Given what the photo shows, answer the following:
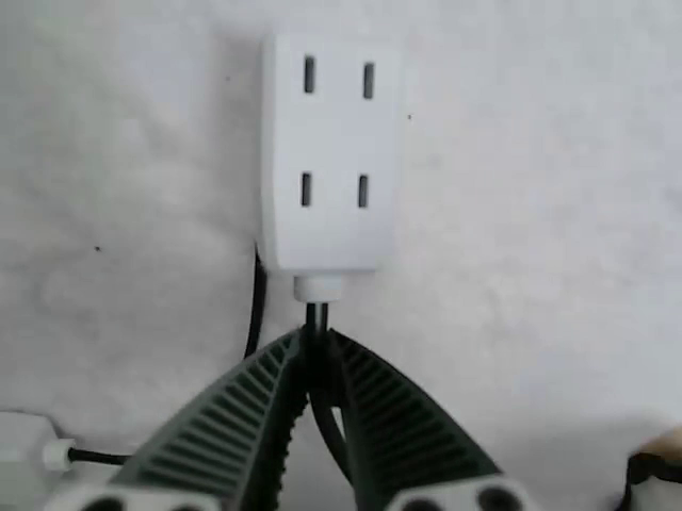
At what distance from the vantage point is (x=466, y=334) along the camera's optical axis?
139 mm

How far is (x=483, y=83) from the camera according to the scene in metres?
0.10

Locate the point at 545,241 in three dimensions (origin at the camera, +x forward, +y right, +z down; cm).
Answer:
(11.9, 5.3, -0.2)

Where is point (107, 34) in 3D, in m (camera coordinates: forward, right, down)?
(0.094, -0.043, -0.042)

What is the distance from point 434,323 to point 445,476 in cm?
6.2

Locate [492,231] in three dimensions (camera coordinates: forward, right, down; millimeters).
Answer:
(118, 40, -5)

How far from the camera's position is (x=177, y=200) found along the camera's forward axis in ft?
0.38

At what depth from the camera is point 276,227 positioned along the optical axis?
3.86 inches

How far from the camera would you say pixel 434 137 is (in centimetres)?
10.4

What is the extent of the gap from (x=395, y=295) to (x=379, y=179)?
4.3 centimetres

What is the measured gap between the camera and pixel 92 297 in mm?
134

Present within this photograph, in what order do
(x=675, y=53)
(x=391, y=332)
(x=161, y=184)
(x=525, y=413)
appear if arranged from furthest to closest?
(x=525, y=413)
(x=391, y=332)
(x=161, y=184)
(x=675, y=53)

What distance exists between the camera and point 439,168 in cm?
10.9

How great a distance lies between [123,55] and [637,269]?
12.9 centimetres

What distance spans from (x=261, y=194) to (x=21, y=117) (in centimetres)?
5.5

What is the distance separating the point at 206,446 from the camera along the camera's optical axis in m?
0.09

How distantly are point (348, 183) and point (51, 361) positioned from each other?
114mm

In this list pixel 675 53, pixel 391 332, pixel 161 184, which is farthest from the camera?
pixel 391 332

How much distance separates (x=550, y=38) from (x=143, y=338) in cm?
12.7

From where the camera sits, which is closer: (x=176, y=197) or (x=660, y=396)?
(x=176, y=197)

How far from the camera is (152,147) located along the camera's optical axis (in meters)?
0.11

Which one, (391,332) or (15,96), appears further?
(391,332)

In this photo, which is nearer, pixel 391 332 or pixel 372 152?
pixel 372 152
